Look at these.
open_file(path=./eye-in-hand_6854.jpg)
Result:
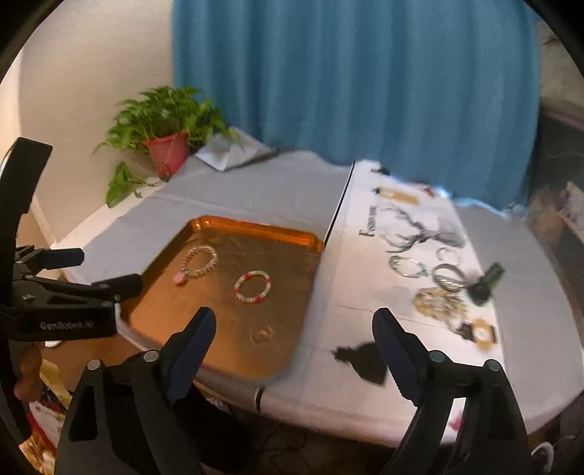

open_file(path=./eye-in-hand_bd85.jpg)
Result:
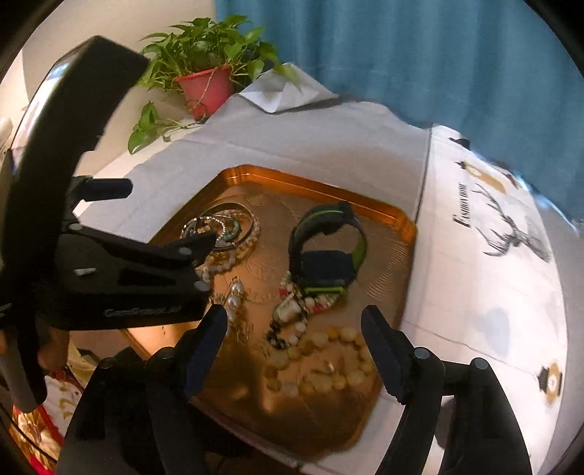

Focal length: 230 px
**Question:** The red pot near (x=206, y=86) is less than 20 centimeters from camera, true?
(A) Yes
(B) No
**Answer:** (B)

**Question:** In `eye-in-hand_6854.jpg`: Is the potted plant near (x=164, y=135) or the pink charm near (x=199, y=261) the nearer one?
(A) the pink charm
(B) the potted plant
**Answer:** (A)

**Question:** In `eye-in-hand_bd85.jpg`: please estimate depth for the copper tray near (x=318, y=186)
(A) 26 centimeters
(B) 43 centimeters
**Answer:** (A)

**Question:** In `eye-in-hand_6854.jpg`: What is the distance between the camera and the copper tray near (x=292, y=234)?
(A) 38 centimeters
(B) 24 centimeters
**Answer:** (A)

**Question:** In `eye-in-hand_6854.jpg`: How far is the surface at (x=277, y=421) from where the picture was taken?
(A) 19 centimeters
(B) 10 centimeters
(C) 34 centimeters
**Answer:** (A)

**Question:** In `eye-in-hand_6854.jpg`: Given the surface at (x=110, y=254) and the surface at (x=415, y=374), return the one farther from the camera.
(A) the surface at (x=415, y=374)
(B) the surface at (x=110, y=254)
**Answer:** (B)

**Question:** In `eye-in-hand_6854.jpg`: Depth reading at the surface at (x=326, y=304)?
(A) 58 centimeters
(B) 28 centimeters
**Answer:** (B)

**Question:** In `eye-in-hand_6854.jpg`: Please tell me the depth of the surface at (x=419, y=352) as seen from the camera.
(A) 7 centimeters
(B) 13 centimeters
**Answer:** (A)

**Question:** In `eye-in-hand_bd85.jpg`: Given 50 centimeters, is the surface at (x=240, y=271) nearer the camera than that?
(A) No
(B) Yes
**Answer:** (B)

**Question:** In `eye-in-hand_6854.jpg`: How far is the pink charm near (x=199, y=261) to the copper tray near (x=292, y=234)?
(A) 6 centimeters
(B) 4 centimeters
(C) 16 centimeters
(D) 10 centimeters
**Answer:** (C)

